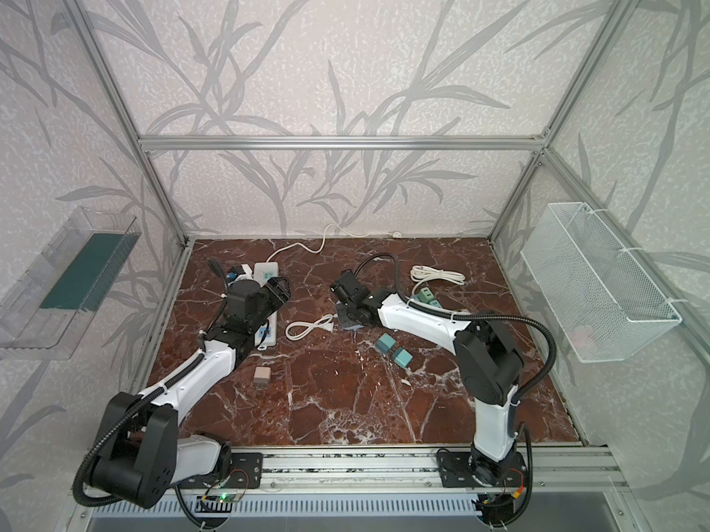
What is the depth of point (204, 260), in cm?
118.3
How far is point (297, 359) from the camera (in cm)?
94.2
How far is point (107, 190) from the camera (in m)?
0.876
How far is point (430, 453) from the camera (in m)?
0.795
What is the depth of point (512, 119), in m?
0.945
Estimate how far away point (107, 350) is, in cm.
86.7
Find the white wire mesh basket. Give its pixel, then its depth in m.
(605, 316), 0.773 m
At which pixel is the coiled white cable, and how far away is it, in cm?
(418, 274), 111.2 cm
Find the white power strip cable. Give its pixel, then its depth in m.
(396, 235), 1.258 m
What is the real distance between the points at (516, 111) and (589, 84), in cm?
16.2
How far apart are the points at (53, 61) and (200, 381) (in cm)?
74.5
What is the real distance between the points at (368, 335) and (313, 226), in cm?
48.4
